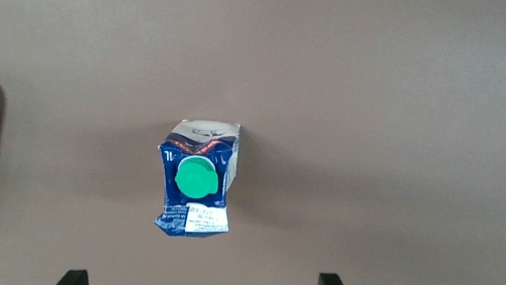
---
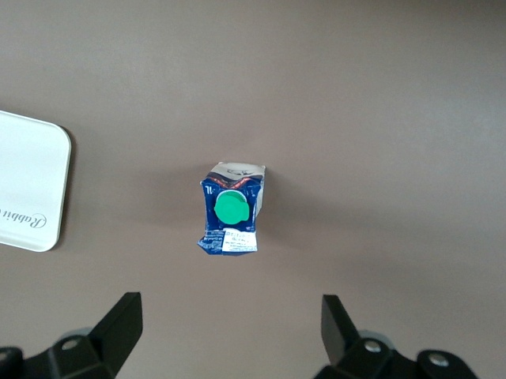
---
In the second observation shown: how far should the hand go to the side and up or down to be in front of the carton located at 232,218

10 millimetres to the left, then 18 millimetres up

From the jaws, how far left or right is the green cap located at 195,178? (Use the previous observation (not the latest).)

17 millimetres to the left

